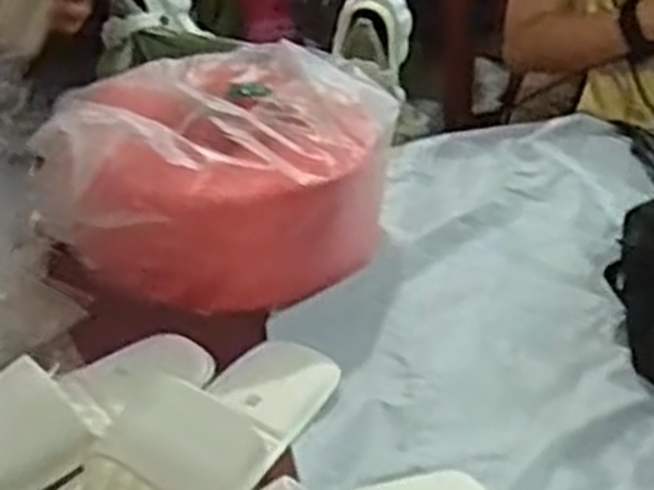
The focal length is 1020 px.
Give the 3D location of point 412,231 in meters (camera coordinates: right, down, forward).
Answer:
(0.079, -0.013, 0.936)

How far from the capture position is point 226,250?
2.790ft

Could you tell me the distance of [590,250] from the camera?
3.011 feet

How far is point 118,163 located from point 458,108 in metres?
0.79

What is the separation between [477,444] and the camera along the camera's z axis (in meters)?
0.73

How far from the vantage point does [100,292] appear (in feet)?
2.79

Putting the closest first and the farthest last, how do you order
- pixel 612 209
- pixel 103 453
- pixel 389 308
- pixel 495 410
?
pixel 103 453 < pixel 495 410 < pixel 389 308 < pixel 612 209

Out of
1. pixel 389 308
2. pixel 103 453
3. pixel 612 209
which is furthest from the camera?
pixel 612 209

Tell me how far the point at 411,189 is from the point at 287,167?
0.21 m

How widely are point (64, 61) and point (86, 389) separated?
0.70 meters

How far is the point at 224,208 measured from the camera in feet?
2.69

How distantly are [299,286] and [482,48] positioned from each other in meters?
0.73

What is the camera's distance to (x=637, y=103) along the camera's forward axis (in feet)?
4.00

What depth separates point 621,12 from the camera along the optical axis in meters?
1.15

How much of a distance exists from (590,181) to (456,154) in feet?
0.46

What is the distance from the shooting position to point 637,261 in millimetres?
819

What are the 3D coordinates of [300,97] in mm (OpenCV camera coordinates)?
(-23, -129, 881)

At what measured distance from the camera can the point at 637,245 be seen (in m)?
0.83

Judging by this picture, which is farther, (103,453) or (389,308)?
(389,308)

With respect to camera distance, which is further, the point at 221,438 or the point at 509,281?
the point at 509,281

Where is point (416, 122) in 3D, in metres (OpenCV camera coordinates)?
(0.114, -0.156, 1.280)

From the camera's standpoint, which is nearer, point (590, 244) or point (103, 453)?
point (103, 453)

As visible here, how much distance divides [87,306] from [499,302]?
13.52 inches
